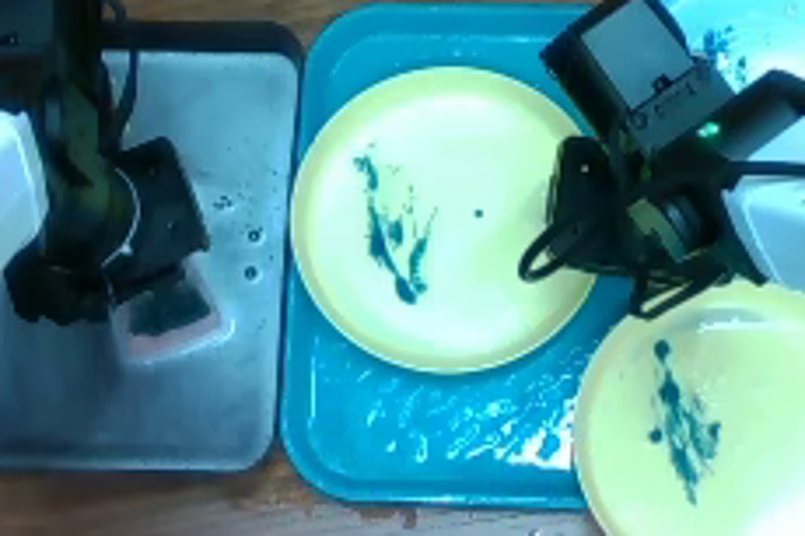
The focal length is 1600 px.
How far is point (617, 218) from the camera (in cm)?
79.7
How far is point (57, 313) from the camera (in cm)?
80.5
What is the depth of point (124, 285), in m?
0.81
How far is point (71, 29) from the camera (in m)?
0.74
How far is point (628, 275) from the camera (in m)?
0.83
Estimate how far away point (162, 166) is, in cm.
81.8
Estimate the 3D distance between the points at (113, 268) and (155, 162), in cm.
6.0
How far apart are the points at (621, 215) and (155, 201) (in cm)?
23.6
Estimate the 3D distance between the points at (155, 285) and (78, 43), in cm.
14.6
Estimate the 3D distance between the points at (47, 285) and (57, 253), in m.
0.06
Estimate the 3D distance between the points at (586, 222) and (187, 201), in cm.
20.4
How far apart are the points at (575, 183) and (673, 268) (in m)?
0.07
